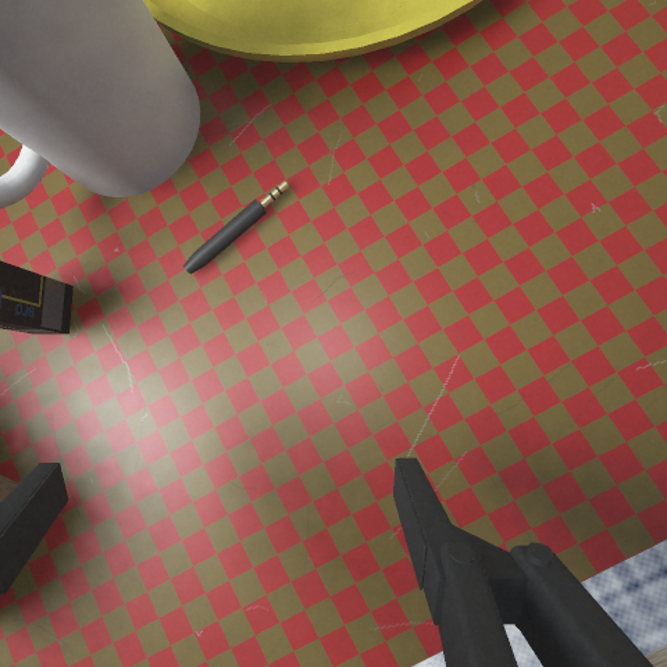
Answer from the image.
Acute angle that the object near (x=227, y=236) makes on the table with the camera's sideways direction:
40 deg
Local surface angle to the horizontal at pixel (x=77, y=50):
90 deg
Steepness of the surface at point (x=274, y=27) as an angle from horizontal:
2 deg
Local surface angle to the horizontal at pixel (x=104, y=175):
90 deg
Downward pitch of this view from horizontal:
81 deg
